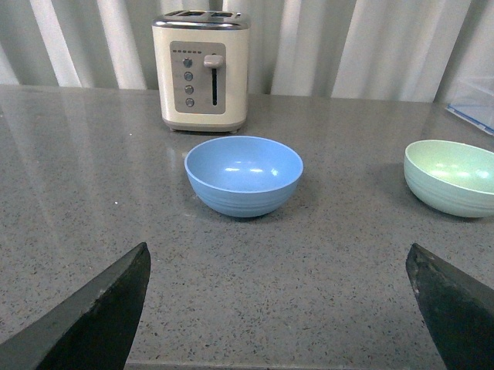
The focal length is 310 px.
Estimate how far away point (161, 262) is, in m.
0.294
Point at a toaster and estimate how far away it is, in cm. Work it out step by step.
Position in the image: (201, 45)
Edges: (157, 69), (247, 72)
Size in pixels = sqrt((247 - 157)^2 + (72 - 69)^2) = 90 px
Physical size: about 14.5 cm
Distance = focal length * physical size / size in pixels = 310 * 14.5 / 90 = 49.9 cm
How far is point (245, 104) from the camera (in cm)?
53.9
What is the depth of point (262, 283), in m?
0.276
